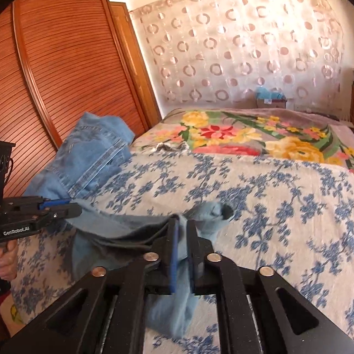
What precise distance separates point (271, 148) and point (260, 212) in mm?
679

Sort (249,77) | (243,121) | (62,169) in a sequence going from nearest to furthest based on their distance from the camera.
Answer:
(62,169)
(243,121)
(249,77)

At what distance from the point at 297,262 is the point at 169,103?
233.0cm

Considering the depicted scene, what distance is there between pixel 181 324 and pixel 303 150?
882 mm

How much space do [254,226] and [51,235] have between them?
37.3 centimetres

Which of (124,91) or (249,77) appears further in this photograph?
(249,77)

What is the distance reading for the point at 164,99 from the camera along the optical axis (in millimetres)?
2171

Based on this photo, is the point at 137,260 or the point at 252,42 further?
the point at 252,42

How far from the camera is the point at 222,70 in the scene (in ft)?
5.177

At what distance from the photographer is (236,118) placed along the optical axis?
41.90 inches

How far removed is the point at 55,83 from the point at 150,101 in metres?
1.597

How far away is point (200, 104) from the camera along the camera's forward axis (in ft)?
6.556

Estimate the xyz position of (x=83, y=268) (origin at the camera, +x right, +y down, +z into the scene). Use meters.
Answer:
(-0.125, 0.120, 0.175)

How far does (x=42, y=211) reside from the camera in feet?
0.474

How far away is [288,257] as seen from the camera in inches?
5.66

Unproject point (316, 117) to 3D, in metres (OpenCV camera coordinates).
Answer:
(1.000, -0.440, 0.849)

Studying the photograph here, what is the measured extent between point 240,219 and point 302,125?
3.405 ft

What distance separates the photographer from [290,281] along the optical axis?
0.398ft

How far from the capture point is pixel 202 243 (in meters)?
0.092

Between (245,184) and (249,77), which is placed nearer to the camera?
(245,184)

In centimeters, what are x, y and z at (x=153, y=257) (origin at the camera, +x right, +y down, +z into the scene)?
(-1.2, 4.1, 8.0)

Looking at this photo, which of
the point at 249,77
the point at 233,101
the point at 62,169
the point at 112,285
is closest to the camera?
the point at 112,285

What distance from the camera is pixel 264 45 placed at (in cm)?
116.8
